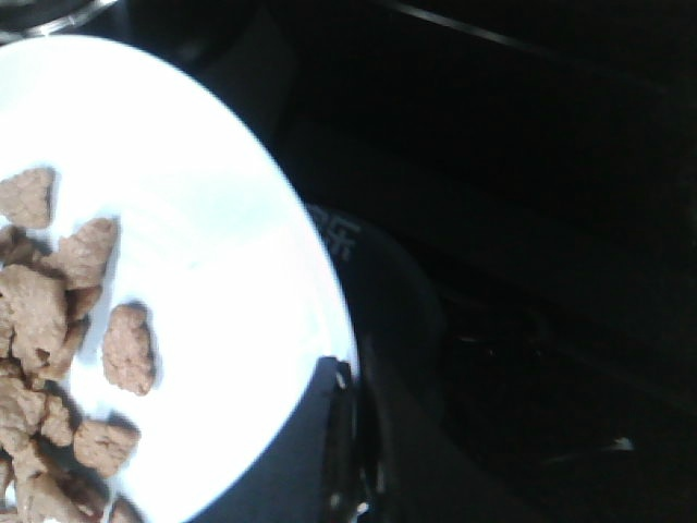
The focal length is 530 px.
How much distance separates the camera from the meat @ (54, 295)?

6.0 in

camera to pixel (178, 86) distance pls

4.9 in

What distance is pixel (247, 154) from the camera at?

4.9 in

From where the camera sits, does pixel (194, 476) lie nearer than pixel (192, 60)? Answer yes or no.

Yes

